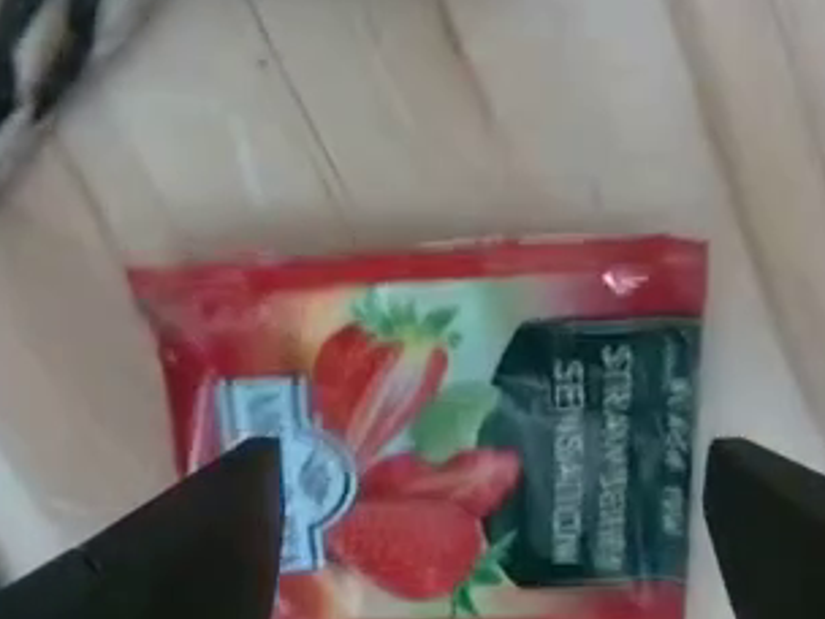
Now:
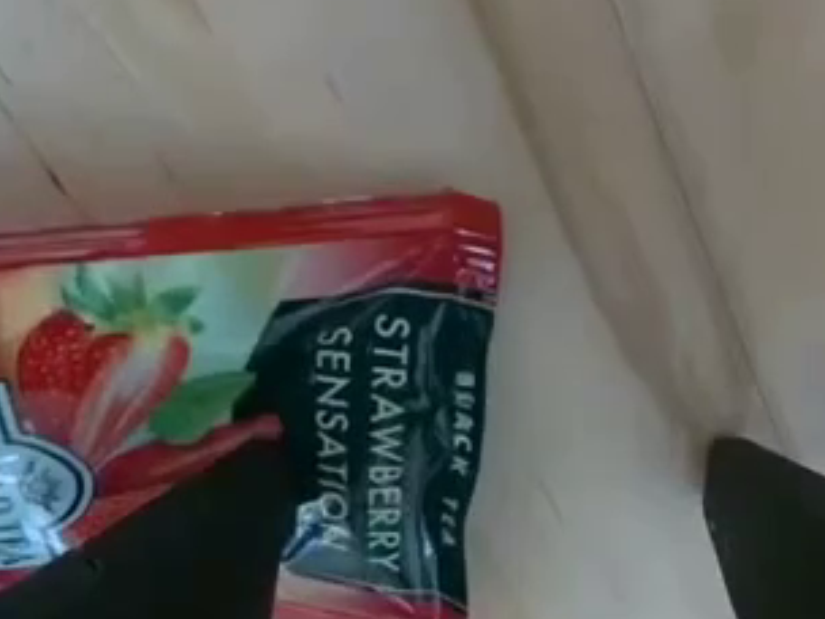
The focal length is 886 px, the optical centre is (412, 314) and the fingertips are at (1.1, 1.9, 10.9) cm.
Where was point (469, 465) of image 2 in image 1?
[683, 461]
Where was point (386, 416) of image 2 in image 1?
[612, 427]
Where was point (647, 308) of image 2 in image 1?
out of view
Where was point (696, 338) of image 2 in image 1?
out of view
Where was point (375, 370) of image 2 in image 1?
[605, 388]
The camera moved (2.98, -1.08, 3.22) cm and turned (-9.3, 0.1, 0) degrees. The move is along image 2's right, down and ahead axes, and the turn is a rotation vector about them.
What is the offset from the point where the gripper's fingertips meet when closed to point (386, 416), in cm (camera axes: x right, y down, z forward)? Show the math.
In image 1: (612, 427)
Lens distortion: small
With the camera's turn undone = (612, 427) rotated by (9.3, -0.1, 0) degrees = (609, 283)
Disparity in x = 609 - 386 = 223 px
Pixels from centre = 609 - 412 = 197 px
Depth = (focal length · move right - pixels from centre · move ahead) / disparity = (886 · 2.98 - 197 · 3.22) / 223 = (2640.28 - 634.34) / 223 = 2005.94 / 223 = 9.0 cm
Right of the camera = (x - centre x) · depth / focal length = (386 - 412) · 9.0 / 886 = -0.3 cm
Down from the camera = (y - centre y) · depth / focal length = (416 - 314) · 9.0 / 886 = 1.0 cm
From the fingertips = (right, down, depth) - fingertips = (-0.3, 1.0, 9.0) - (1.1, 1.9, 10.9) = (-1.4, -0.9, -1.9) cm
Between the fingers? maybe
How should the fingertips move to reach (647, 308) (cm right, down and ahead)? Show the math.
In image 1: out of view, so can't triangulate
Estimated depth ≈ 8.9 cm
Right of the camera = (x - centre x) · depth / focal length = (647 - 412) · 8.9 / 886 = 2.4 cm
Down from the camera = (y - centre y) · depth / focal length = (308 - 314) · 8.9 / 886 = -0.1 cm
From the fingertips = (right, down, depth) - fingertips = (2.4, -0.1, 8.9) - (1.1, 1.9, 10.9) = (1.3, -2.0, -2.0) cm
Between the fingers? no
